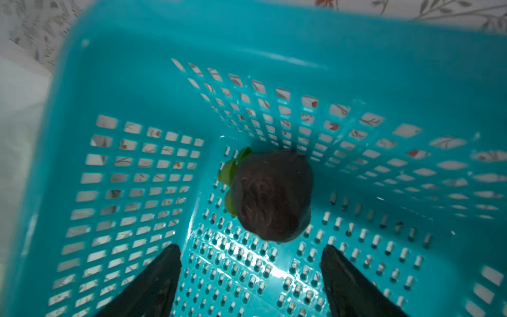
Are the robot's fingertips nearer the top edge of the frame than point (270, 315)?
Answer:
Yes.
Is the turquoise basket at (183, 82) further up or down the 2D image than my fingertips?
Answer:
Up.
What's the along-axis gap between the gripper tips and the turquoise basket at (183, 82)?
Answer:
4.6 cm.
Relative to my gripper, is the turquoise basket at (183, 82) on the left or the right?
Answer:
Left.
